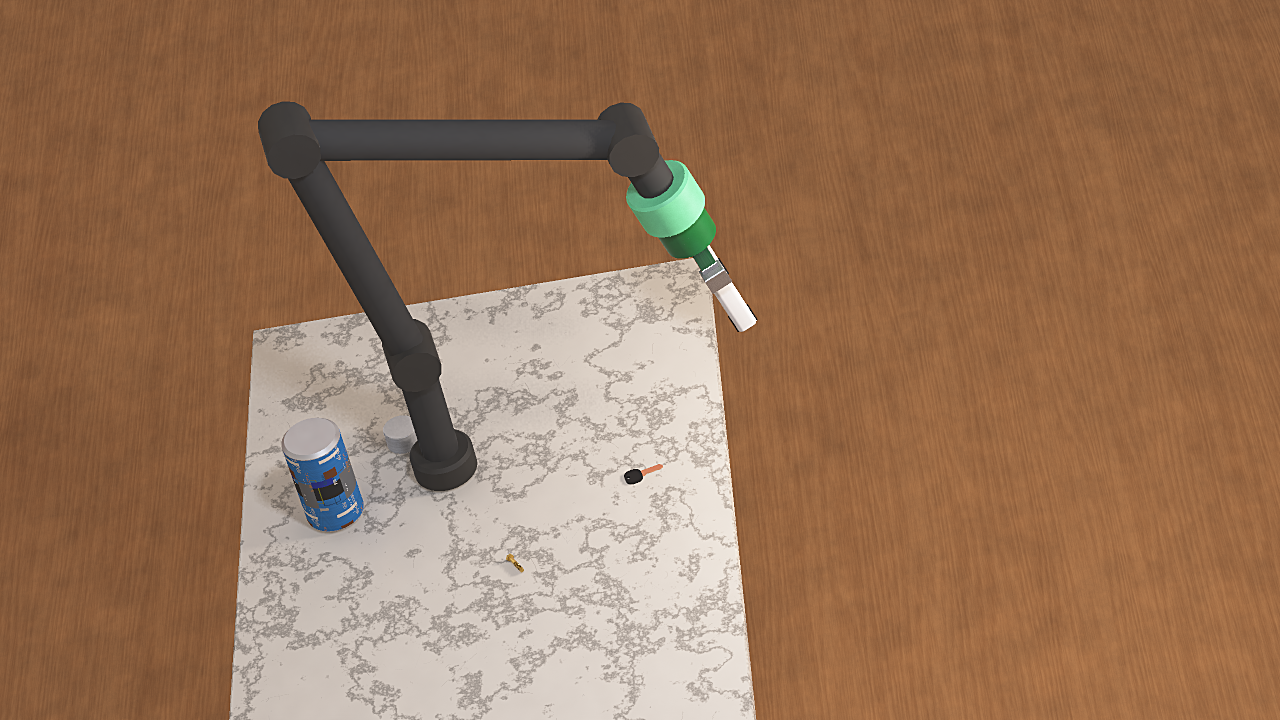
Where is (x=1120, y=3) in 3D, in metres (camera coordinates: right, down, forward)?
(0.798, -0.592, 5.138)

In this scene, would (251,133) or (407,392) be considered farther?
(251,133)

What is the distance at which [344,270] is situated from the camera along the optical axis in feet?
10.688

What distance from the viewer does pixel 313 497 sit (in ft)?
11.200

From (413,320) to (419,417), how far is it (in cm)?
12.7

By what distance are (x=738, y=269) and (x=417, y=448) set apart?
55.86 inches

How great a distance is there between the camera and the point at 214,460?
185.25 inches

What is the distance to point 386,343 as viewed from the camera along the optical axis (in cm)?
333.6

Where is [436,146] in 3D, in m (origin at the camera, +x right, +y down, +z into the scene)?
(-0.210, -0.220, 3.185)

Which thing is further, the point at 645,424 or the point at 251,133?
the point at 251,133

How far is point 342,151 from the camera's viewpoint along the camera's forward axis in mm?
3153

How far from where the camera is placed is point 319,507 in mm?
3424

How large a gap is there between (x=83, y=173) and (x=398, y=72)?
0.566m

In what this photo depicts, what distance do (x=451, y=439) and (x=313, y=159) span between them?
44.3 centimetres

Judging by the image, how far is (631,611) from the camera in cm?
328.8

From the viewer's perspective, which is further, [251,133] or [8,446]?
[251,133]

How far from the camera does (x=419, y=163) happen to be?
515.0 centimetres
